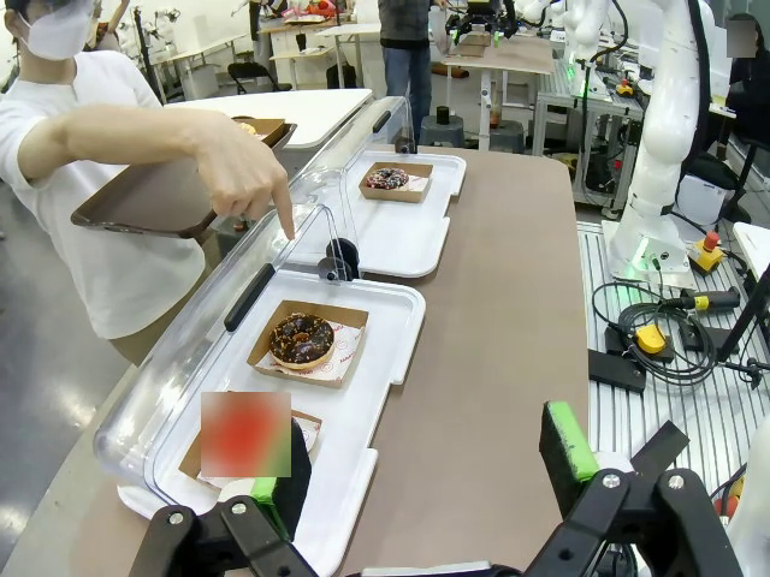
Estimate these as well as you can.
- Which is farther away in this picture, the cardboard box at (407, 192) or the donut box at (349, 321)?
= cardboard box
- Please report the distance between the lens and the black handle at (242, 307). In centimetres, please.
= 44.3
- Planning a pinch grasp on the donut box at (349, 321): how wide is it? In centimetres, please.
= 14.4
